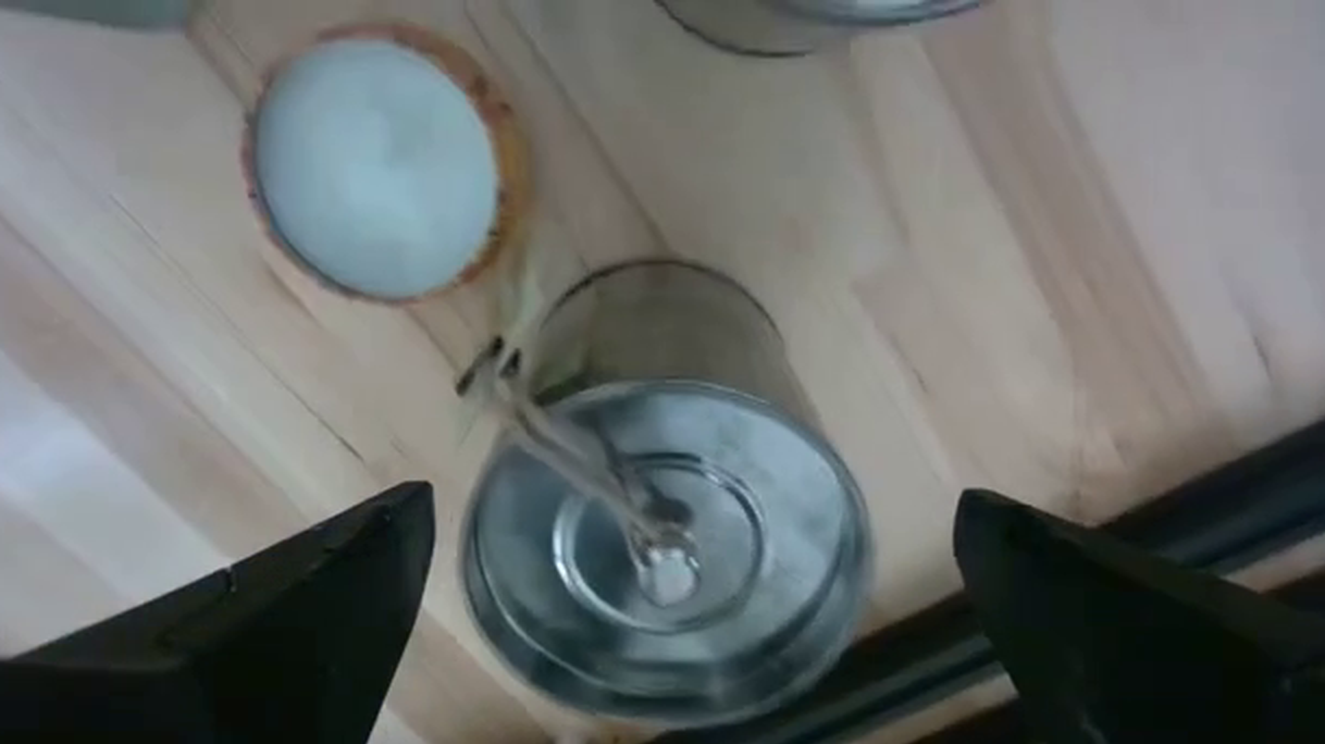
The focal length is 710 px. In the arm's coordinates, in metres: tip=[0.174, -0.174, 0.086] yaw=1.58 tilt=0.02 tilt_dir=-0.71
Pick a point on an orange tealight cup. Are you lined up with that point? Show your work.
Orange tealight cup: at (375, 162)
Spot straight below the gripper: (692, 465)
Error right in the picture ≈ -0.070 m
Error up in the picture ≈ 0.048 m
Picture right, in the arm's axes = (cos(yaw), sin(yaw)) = (cos(1.58), sin(1.58)) = (-0.009, 1.000)
Picture up, in the arm's axes = (-sin(yaw), cos(yaw)) = (-1.000, -0.009)
Move = error right * picture right + error up * picture up = -0.070 * (-0.009, 1.000) + 0.048 * (-1.000, -0.009) = (-0.047, -0.070) m
New position = tip + move = (0.174, -0.174) + (-0.047, -0.070) = (0.127, -0.244) m
Length of the move = sqrt((-0.047)^2 + (-0.070)^2) = 0.084 m
Lined up (within 0.02 m)? 0.084 >= 0.02, so no
